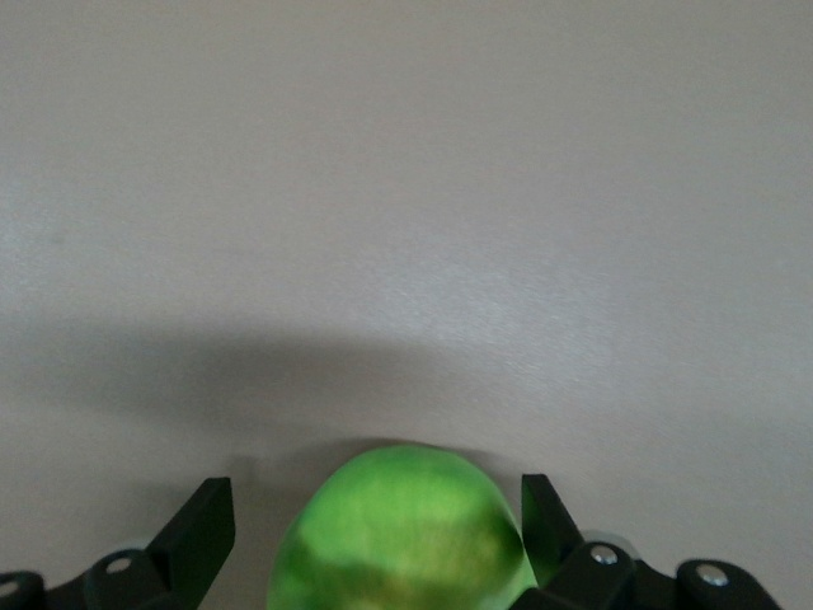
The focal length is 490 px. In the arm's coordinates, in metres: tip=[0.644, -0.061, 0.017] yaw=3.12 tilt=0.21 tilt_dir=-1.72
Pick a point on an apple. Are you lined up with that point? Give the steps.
Apple: pixel (410, 528)
Spot straight below the gripper: (377, 486)
Gap right in the picture ≈ 0.011 m
Gap up in the picture ≈ -0.006 m
Picture right, in the arm's axes = (cos(yaw), sin(yaw)) = (cos(3.12), sin(3.12)) = (-1.000, 0.022)
Picture up, in the arm's axes = (-sin(yaw), cos(yaw)) = (-0.022, -1.000)
Move = gap right * picture right + gap up * picture up = 0.011 * (-1.000, 0.022) + (-0.006) * (-0.022, -1.000) = (-0.011, 0.006) m
Target = tip + move = (0.644, -0.061) + (-0.011, 0.006) = (0.633, -0.055) m
Distance to move = sqrt((-0.011)^2 + 0.006^2) = 0.013 m
Lined up (within 0.02 m)? 0.013 < 0.02, so yes
